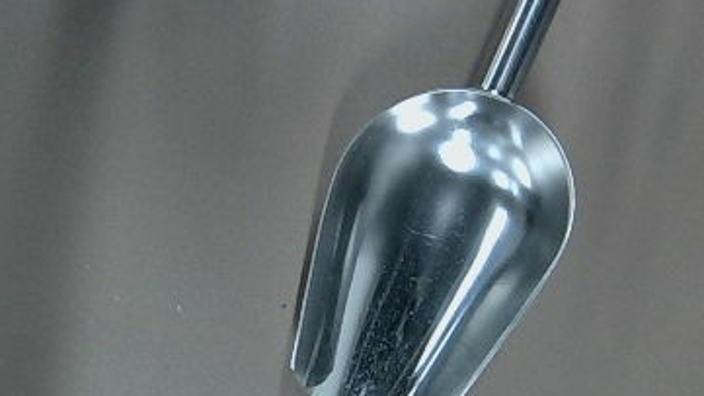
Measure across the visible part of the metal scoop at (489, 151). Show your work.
Physical size ≈ 7.8 cm
Endpoints: (410, 97), (571, 207)
Size in pixels = √((571 - 410)² + (207 - 97)²) = 195 px
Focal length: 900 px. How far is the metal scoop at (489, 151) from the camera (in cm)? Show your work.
Distance = focal length · physical size / size in pixels = 900 · 7.8 / 195 = 36.0 cm
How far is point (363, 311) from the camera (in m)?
0.38
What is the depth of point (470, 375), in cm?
37.5
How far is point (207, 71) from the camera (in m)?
0.39
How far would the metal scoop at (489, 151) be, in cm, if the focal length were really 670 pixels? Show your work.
Distance = focal length · physical size / size in pixels = 670 · 7.8 / 195 = 26.8 cm
